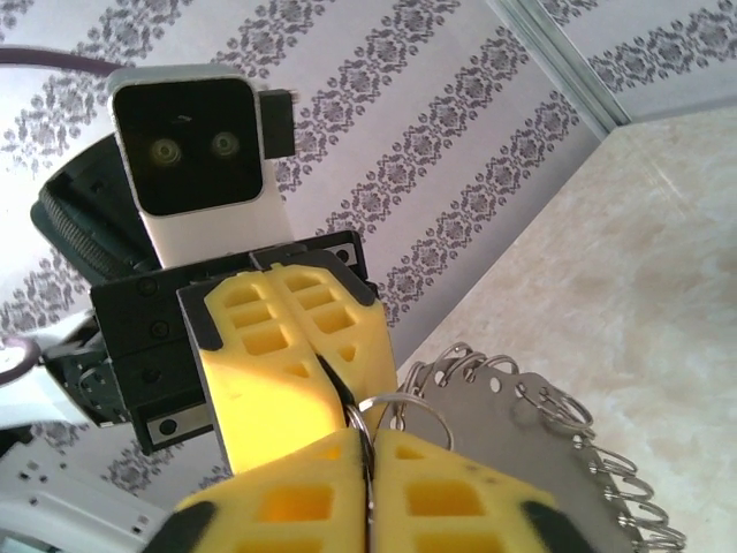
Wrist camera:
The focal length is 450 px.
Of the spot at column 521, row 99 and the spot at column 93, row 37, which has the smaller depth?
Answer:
The spot at column 93, row 37.
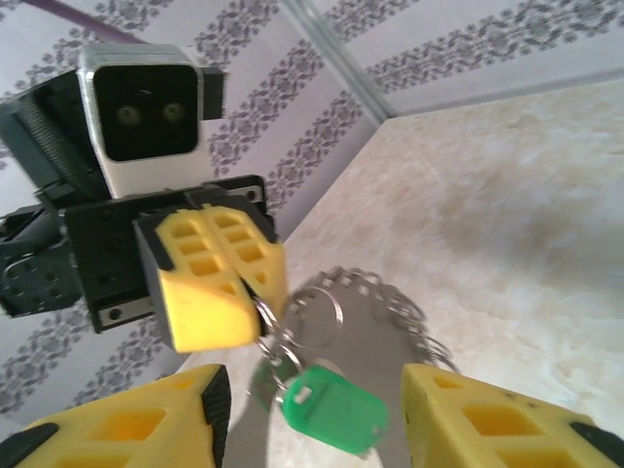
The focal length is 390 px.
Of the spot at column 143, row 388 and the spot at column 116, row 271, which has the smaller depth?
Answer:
The spot at column 143, row 388.
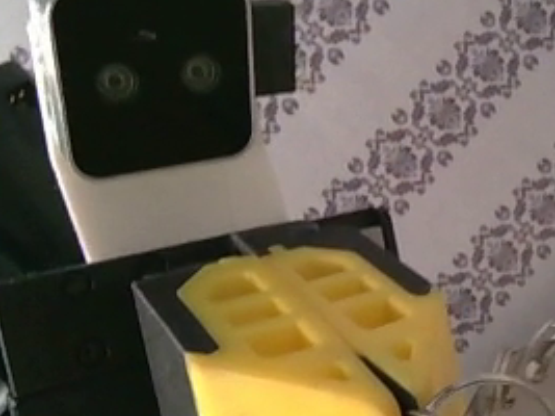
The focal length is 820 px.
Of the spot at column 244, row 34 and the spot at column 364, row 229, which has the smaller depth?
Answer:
The spot at column 244, row 34.
